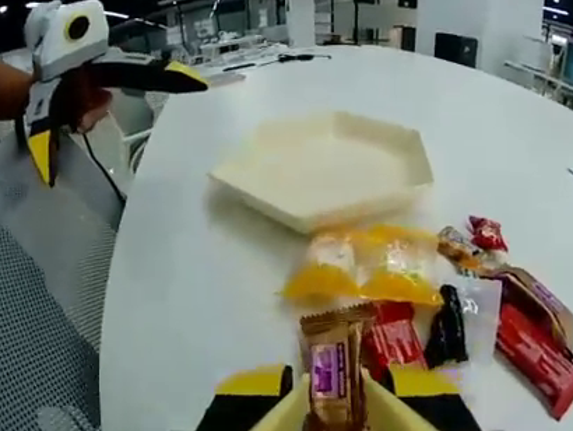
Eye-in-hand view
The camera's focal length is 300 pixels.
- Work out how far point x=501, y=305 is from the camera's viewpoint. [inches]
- 5.4 inches
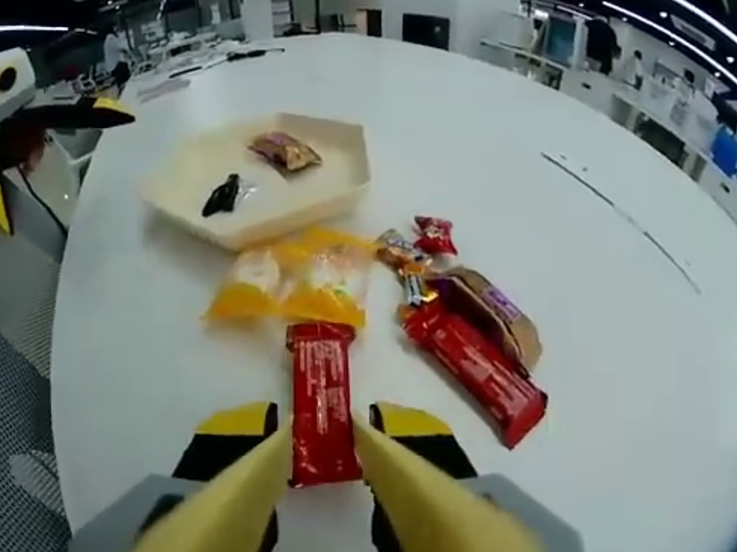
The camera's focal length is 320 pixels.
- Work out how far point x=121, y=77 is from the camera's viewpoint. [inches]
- 147.3 inches
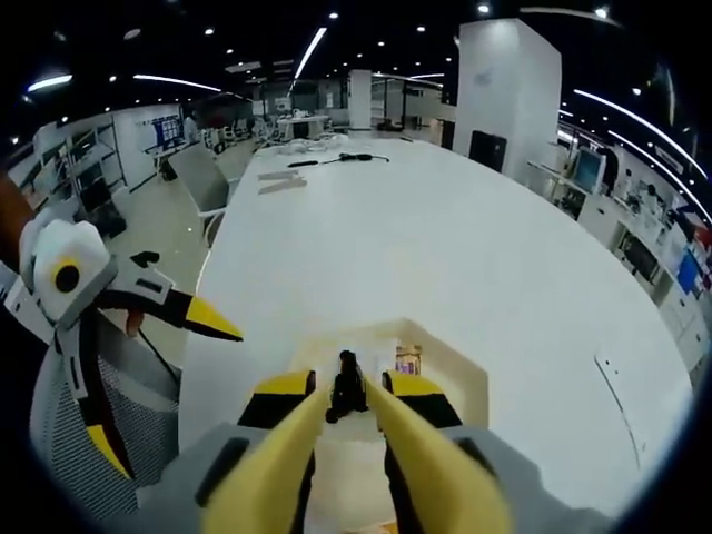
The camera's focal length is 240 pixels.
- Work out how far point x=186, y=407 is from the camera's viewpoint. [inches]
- 7.2 inches
